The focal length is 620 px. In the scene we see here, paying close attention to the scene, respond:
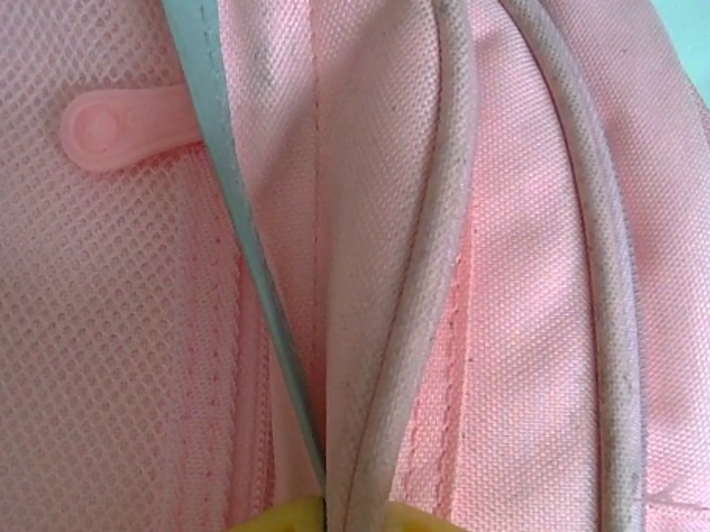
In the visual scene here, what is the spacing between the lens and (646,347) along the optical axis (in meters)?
0.111

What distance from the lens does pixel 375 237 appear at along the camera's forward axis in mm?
88

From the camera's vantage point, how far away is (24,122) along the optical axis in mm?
111

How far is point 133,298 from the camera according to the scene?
4.21 inches

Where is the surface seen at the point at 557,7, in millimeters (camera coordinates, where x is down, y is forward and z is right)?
(-51, 126, 40)

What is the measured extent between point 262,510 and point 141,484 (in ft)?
0.070

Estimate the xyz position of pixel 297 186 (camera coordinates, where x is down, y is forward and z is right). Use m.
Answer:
(-0.013, 0.102, -0.010)

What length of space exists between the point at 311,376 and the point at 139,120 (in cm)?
5.5

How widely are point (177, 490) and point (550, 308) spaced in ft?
0.227

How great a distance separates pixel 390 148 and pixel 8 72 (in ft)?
0.245

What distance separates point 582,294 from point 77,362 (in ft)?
0.284

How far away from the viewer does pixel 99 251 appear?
4.23 inches

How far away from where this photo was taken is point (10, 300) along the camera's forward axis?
0.104 m

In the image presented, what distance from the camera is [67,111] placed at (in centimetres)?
11.0

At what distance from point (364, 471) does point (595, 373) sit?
0.046m

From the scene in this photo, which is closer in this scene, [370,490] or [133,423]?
[370,490]

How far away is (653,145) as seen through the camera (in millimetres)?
118

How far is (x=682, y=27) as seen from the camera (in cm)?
30.3

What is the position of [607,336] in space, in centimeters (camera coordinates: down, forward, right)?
(1.2, 10.2, 4.1)

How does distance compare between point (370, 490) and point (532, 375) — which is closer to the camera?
point (370, 490)

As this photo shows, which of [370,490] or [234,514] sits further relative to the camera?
[234,514]
